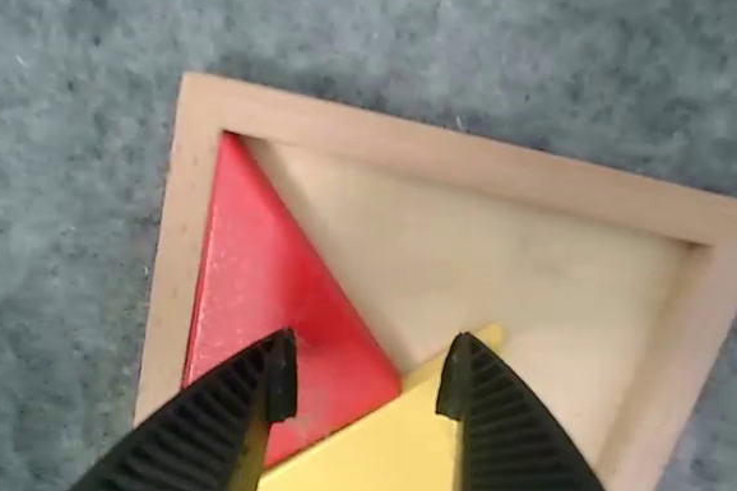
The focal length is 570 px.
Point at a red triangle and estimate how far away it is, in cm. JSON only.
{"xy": [259, 297], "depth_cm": 13.2}
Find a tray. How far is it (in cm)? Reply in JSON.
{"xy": [431, 148], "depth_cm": 12.0}
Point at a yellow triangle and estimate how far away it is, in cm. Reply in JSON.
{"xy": [367, 480], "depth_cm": 14.2}
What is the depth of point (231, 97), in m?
0.119
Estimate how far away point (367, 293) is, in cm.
13.1
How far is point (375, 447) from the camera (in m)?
0.140
